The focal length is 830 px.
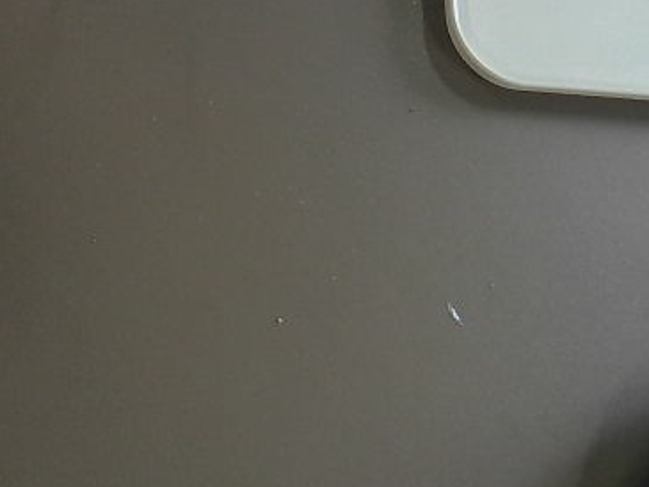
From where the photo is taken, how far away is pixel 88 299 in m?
0.313

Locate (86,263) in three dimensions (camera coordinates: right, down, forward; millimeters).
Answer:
(-91, 8, 315)

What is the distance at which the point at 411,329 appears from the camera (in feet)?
1.141

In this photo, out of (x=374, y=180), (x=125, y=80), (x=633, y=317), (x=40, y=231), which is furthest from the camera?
(x=633, y=317)

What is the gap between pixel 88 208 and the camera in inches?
12.58

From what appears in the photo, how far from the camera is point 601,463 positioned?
1.184 ft

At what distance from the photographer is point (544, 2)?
39.6 centimetres

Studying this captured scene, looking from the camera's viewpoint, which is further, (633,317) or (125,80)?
(633,317)

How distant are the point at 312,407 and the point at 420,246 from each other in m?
0.084

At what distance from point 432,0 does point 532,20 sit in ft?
0.162

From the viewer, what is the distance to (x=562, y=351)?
366 millimetres

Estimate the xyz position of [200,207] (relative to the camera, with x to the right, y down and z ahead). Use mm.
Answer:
(-50, -15, 332)

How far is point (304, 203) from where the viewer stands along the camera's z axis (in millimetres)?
345

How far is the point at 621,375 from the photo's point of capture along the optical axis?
372mm

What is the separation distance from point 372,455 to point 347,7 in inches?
7.62

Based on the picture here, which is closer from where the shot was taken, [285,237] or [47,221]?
[47,221]

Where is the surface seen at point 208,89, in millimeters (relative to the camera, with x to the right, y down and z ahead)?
(-48, -64, 343)

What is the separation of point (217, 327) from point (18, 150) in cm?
10.3

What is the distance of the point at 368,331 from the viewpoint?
1.123ft

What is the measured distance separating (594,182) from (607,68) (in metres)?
0.057

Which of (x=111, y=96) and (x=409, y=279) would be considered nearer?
(x=111, y=96)

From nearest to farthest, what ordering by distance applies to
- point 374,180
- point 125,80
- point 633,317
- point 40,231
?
1. point 40,231
2. point 125,80
3. point 374,180
4. point 633,317

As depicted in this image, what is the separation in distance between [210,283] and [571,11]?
0.220 m
